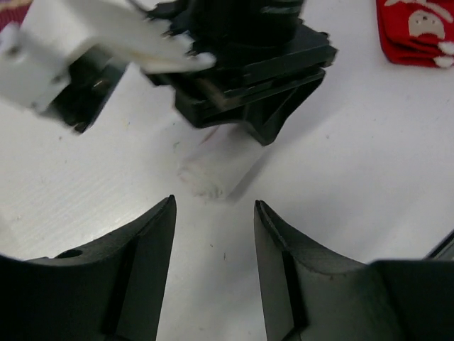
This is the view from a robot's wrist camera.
how far left-right is the red sock at <420, 25> relative to the hand
20.5 cm right.
How far to go forward till I'm level with the red sock at <420, 25>?
22.1 cm.
